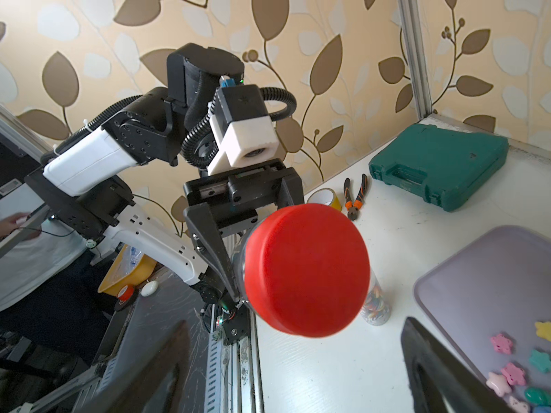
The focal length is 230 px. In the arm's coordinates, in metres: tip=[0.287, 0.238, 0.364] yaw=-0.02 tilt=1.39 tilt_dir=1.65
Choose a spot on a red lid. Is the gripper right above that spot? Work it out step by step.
Red lid: pixel (305, 269)
Going straight down, the gripper lands: below the image
Error right in the image ≈ 0.010 m
Error up in the image ≈ 0.024 m
Image right, in the arm's axes = (cos(yaw), sin(yaw)) = (cos(-0.02), sin(-0.02)) = (1.000, -0.020)
Image up, in the arm's axes = (-sin(yaw), cos(yaw)) = (0.020, 1.000)
Move = error right · image right + error up · image up = 0.010 · (1.000, -0.020) + 0.024 · (0.020, 1.000) = (0.010, 0.024) m
Target = tip + move = (0.287, 0.238) + (0.010, 0.024) = (0.297, 0.262) m
Length of the move = √(0.010² + 0.024²) = 0.026 m
Lined up (within 0.02 m)? 0.026 ≥ 0.02, so no
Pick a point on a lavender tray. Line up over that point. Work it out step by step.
Lavender tray: pixel (511, 279)
Going straight down, the gripper lands: below the image
Error right in the image ≈ 0.207 m
Error up in the image ≈ 0.170 m
Image right, in the arm's axes = (cos(yaw), sin(yaw)) = (cos(-0.02), sin(-0.02)) = (1.000, -0.020)
Image up, in the arm's axes = (-sin(yaw), cos(yaw)) = (0.020, 1.000)
Move = error right · image right + error up · image up = 0.207 · (1.000, -0.020) + 0.170 · (0.020, 1.000) = (0.210, 0.166) m
Target = tip + move = (0.287, 0.238) + (0.210, 0.166) = (0.497, 0.404) m
Length of the move = √(0.210² + 0.166²) = 0.268 m
Already lined up (within 0.02 m)? 0.268 ≥ 0.02, so no
